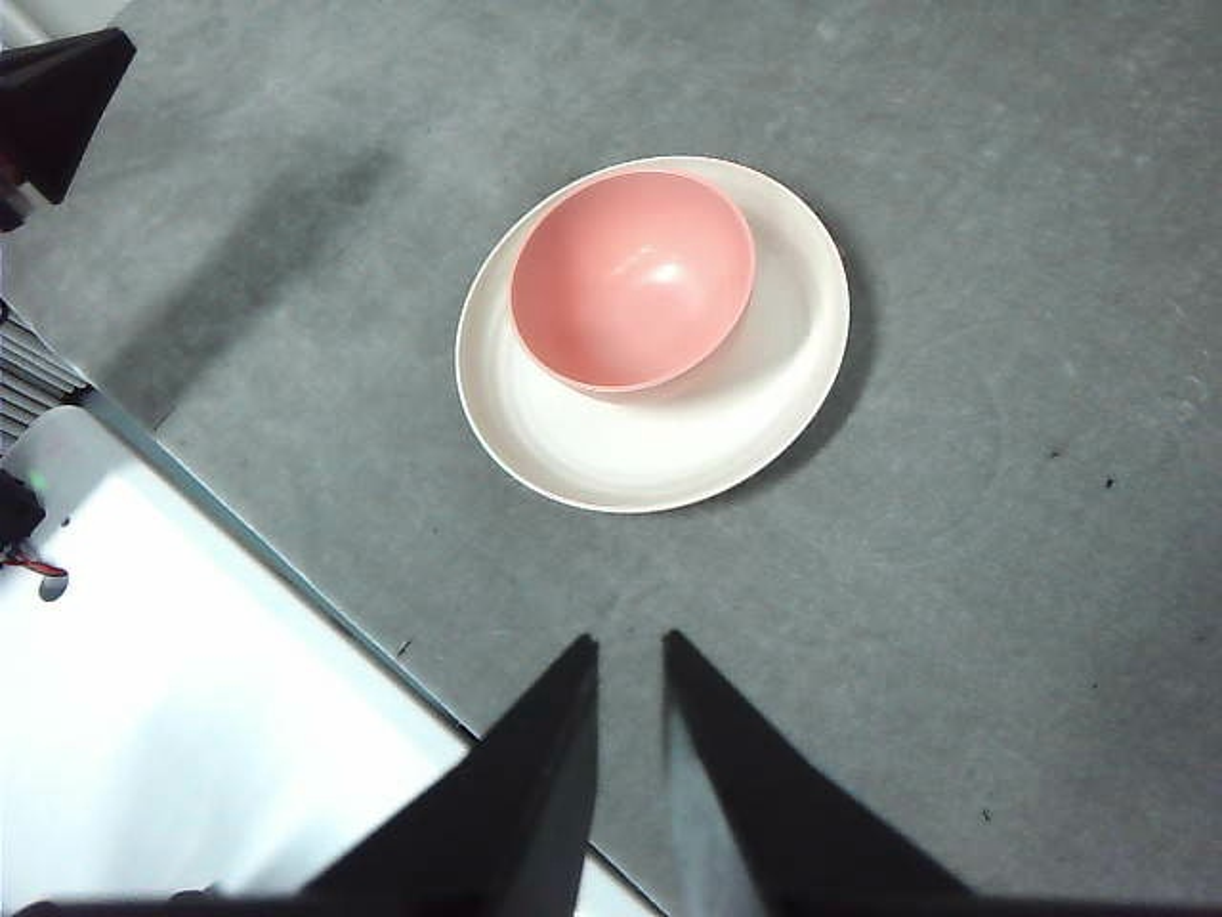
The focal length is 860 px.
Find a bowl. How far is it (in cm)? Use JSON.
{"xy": [634, 276], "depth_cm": 45.7}
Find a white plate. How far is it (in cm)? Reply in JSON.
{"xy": [669, 447], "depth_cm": 42.3}
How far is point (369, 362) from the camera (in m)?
0.50
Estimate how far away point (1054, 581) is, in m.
0.36
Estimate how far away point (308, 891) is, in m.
0.07
